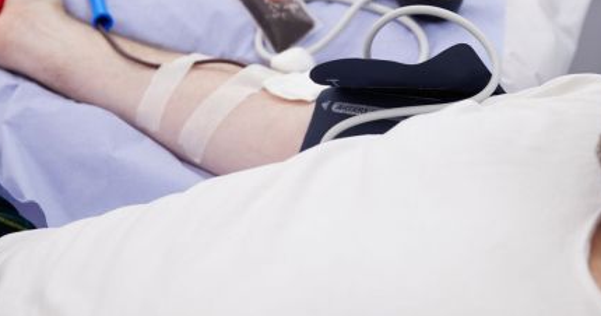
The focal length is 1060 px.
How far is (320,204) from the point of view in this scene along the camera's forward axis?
88 cm

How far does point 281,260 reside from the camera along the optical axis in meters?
0.84

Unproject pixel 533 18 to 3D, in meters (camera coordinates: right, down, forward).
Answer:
(0.30, -0.18, 1.37)

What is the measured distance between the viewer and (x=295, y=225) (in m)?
0.86

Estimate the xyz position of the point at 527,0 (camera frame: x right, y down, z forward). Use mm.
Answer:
(301, -208, 1393)

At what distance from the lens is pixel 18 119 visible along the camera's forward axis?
125cm

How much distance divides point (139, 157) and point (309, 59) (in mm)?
250

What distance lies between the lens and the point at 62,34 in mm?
1361

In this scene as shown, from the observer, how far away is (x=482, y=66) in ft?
3.64

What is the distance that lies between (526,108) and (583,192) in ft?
0.37

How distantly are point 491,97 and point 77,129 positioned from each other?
48cm

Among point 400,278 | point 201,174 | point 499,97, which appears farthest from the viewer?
point 201,174

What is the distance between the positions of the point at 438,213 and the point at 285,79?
460 millimetres

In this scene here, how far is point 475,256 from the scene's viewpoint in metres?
0.80

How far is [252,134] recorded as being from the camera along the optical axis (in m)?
1.21

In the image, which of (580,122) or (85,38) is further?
(85,38)

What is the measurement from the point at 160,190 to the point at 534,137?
0.47 meters

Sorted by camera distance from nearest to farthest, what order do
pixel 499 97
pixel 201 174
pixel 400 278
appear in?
pixel 400 278 < pixel 499 97 < pixel 201 174

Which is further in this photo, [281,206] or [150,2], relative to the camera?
[150,2]

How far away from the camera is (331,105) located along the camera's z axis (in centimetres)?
115

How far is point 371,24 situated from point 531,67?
21cm

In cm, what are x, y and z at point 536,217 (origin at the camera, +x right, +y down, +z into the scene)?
(18, 5, 83)

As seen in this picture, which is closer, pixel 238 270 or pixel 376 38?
pixel 238 270
